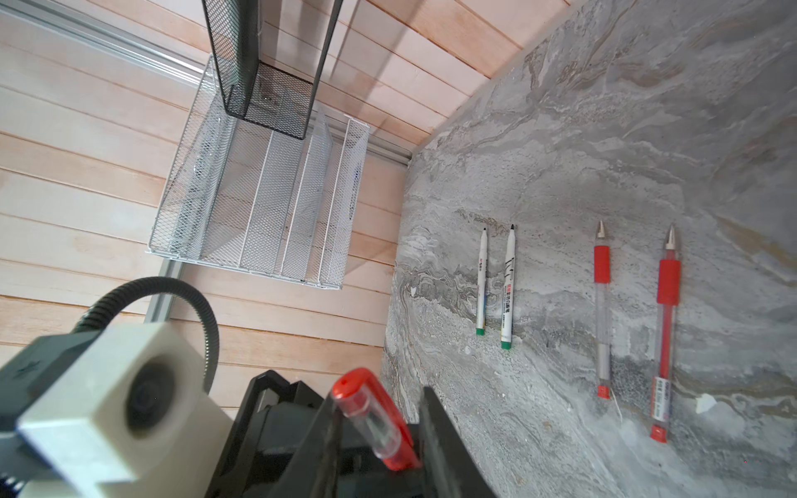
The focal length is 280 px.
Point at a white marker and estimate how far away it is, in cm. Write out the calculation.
Location: (510, 241)
Edges: (505, 349), (511, 226)
Size in the image = sqrt((511 - 505)^2 + (349 - 226)^2) = 123 px
True size: about 13.3 cm
Depth = focal length * true size / size in the image = 280 * 13.3 / 123 = 30.3 cm
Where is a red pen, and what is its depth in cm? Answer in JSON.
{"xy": [668, 298], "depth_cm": 19.1}
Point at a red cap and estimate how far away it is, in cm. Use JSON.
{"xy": [657, 433], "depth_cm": 18.2}
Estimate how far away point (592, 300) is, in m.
0.241
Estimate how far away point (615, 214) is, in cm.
23.8
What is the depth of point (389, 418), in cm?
8.7
